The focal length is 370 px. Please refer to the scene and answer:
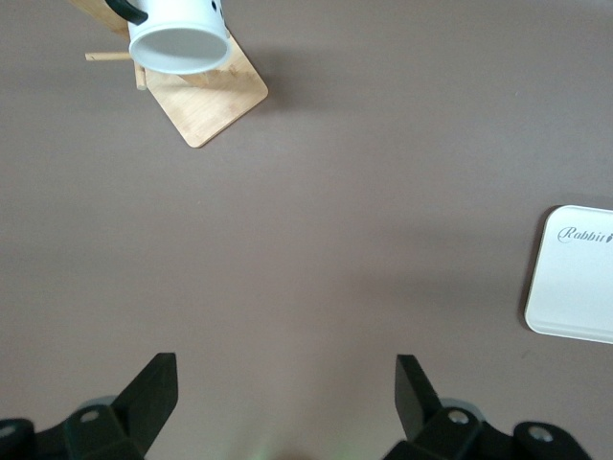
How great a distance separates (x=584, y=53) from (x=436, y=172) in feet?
0.925

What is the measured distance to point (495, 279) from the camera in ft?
2.061

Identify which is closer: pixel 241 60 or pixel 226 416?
pixel 241 60

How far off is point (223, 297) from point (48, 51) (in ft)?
1.657

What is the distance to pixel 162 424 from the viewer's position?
0.139 meters

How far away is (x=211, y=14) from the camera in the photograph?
30.7 centimetres

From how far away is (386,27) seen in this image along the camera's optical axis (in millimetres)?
577

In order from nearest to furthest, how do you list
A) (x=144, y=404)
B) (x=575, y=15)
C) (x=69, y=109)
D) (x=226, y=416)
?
(x=144, y=404) < (x=575, y=15) < (x=69, y=109) < (x=226, y=416)

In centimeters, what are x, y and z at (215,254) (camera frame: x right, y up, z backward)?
(-16.5, -3.6, -65.0)

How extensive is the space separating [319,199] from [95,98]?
414mm

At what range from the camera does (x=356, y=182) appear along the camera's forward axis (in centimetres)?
61.7

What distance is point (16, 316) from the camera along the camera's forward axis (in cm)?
69.0

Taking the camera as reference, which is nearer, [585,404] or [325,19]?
[325,19]

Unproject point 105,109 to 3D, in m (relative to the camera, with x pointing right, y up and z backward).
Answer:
(-0.344, 0.210, -0.622)

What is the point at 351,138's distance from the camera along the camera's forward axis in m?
0.606

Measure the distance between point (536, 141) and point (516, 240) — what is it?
0.162m

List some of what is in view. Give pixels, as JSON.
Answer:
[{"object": "cup", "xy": [179, 37]}]

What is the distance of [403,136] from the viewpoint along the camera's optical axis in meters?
0.601
